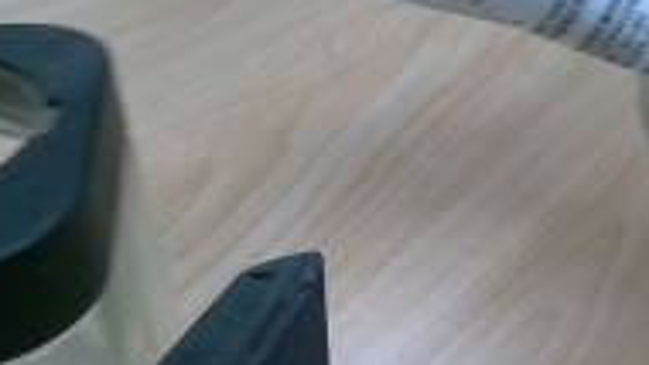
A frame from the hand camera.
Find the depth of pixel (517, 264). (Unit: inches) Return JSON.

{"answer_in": 8}

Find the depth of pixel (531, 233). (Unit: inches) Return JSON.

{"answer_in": 9}

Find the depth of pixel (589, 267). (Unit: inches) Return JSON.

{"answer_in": 8}

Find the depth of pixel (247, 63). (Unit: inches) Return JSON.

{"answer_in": 13}

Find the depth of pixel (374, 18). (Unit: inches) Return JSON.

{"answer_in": 14}

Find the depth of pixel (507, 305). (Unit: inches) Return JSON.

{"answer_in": 8}

